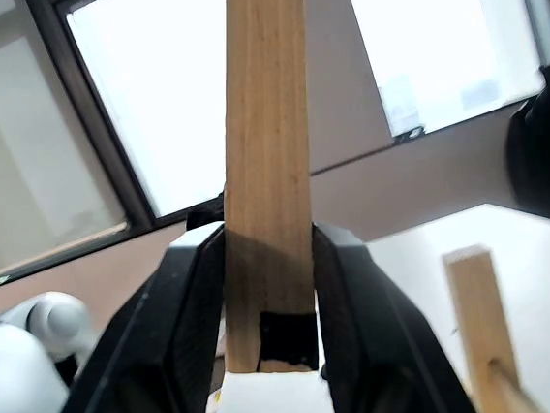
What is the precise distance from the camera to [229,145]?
100mm

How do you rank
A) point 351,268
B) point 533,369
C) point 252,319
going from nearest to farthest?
point 351,268 → point 252,319 → point 533,369

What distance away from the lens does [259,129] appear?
10.0 cm

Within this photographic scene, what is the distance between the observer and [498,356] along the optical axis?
23.6 cm

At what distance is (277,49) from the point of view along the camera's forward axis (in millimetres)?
103

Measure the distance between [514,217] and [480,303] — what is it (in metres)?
0.700

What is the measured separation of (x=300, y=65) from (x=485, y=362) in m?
0.276

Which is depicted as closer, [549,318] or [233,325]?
[233,325]

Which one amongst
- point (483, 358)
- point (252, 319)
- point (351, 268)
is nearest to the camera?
point (351, 268)

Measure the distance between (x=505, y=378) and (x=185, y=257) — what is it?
283mm

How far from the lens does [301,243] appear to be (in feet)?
0.312

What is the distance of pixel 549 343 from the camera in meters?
0.387

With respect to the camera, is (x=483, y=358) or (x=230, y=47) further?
(x=483, y=358)

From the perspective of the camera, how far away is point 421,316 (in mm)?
60

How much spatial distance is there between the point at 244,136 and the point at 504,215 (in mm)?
937

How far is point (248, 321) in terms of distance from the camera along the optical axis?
94 millimetres

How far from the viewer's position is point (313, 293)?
0.307ft

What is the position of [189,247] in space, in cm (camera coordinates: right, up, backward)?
(-2.2, -1.1, -7.6)

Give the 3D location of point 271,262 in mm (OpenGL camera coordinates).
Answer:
(-1, -18, -95)

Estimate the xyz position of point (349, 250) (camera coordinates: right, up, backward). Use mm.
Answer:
(19, -11, -73)

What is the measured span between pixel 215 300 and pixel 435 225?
94.2 centimetres

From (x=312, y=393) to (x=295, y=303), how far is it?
0.444 m
